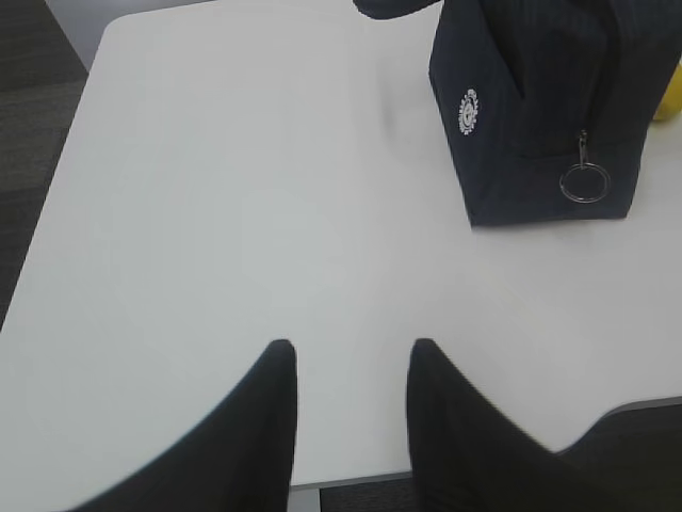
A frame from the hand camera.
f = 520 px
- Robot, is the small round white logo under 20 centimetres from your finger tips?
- No
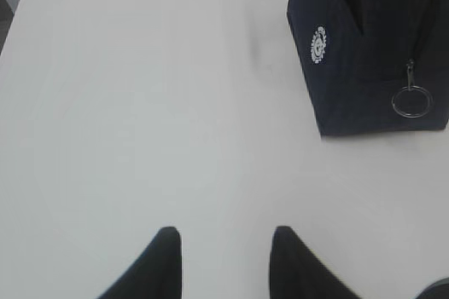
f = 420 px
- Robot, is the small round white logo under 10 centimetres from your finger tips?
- No
